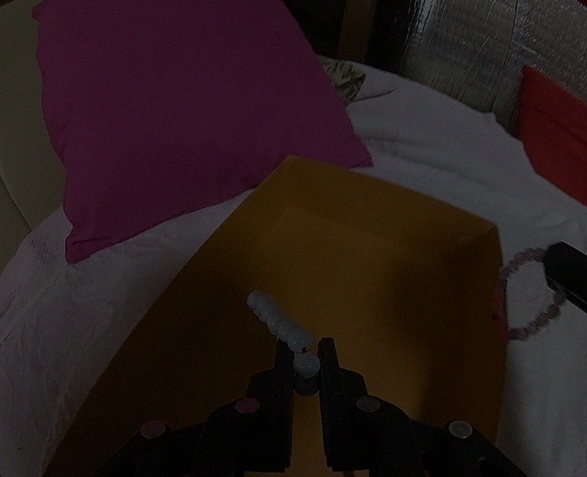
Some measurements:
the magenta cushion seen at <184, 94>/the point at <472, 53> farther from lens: point at <472, 53>
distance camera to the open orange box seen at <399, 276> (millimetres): 248
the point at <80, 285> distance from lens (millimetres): 222
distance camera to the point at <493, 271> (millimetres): 193
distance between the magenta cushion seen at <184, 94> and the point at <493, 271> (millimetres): 304
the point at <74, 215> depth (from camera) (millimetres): 228
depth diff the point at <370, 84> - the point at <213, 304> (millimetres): 260
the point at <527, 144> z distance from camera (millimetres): 579
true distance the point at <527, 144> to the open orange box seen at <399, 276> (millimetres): 671
